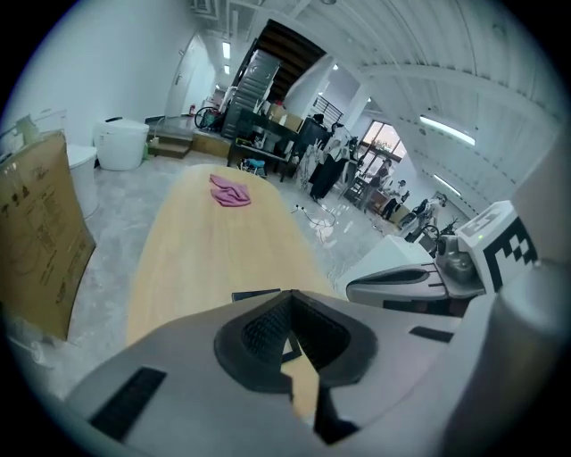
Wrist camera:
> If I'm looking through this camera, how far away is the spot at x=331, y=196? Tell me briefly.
The camera is 3.13 metres from the spot at x=331, y=196.
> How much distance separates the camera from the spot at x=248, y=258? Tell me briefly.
Roughly 0.34 metres from the viewpoint.
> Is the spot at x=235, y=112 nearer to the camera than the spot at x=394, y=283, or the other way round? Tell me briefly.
It looks like the spot at x=394, y=283 is nearer.
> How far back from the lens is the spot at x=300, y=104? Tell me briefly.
2.23 metres from the camera.
